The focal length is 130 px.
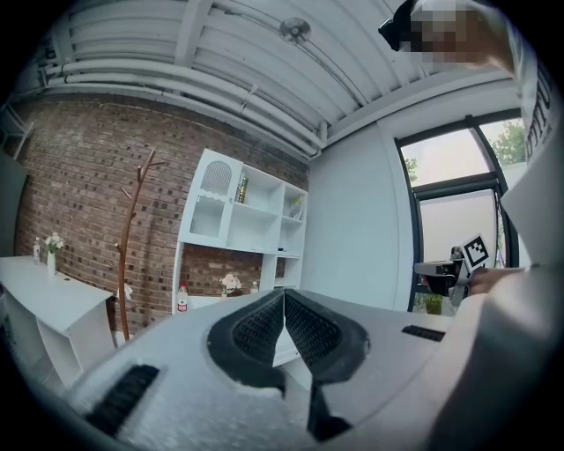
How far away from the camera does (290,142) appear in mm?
1483

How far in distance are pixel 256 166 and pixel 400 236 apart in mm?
1521

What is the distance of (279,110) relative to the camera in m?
1.047

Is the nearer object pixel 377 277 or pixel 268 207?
pixel 377 277

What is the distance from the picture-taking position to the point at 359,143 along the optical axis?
1.279 m

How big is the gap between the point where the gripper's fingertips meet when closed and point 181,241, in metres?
0.842

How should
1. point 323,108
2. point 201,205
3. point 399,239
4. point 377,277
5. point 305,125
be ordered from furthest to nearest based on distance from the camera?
point 305,125 > point 323,108 > point 377,277 > point 399,239 > point 201,205

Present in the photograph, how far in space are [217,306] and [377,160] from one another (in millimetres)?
1564

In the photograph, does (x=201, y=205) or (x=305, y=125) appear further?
(x=305, y=125)

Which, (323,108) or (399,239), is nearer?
(399,239)

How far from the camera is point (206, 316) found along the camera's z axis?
6.3 centimetres

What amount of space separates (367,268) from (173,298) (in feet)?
4.739

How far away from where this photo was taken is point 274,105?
1.289m

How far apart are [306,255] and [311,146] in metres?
1.361

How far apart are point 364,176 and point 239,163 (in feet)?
3.877

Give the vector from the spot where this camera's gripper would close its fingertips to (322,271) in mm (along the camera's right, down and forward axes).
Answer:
(422, 457, 1256)

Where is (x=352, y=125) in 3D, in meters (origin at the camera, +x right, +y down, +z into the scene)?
(0.817, -1.170, 1.241)

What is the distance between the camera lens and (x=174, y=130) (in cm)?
89.9

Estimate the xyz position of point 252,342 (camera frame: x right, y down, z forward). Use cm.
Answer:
(-1.8, 7.2, 6.5)

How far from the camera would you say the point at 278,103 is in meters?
1.268

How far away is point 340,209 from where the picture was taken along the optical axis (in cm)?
135.0

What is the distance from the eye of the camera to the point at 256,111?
1.110 meters

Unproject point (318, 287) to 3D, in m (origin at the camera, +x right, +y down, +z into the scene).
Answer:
(0.397, 0.691, 1.353)

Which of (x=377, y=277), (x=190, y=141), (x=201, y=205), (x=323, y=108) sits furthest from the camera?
(x=323, y=108)

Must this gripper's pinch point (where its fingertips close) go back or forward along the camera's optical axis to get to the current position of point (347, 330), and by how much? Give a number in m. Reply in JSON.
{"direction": "back", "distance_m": 0.060}

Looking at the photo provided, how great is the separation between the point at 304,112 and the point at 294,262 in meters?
1.796

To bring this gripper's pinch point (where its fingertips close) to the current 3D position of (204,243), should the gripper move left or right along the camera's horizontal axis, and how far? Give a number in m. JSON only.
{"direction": "left", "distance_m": 0.490}
